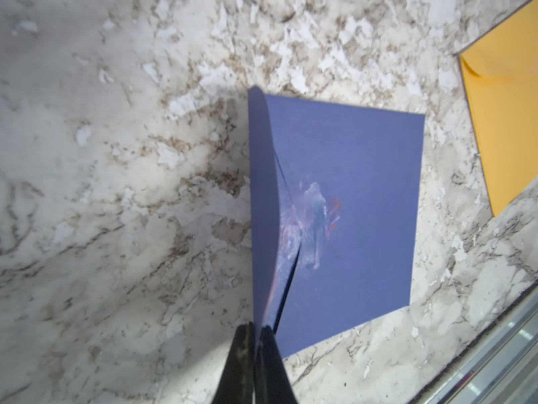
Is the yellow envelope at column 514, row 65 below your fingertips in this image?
No.
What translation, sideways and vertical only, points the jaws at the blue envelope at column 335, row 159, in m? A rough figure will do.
The move is 0.04 m right and 0.06 m up.
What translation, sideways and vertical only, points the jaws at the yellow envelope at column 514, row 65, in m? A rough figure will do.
The move is 0.17 m right and 0.10 m up.
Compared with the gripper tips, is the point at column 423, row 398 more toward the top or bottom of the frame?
The point at column 423, row 398 is nearer the bottom of the frame than the gripper tips.
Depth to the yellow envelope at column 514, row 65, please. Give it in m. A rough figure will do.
It's about 0.15 m away.
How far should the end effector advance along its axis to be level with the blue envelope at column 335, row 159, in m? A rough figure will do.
Looks like 0.05 m.
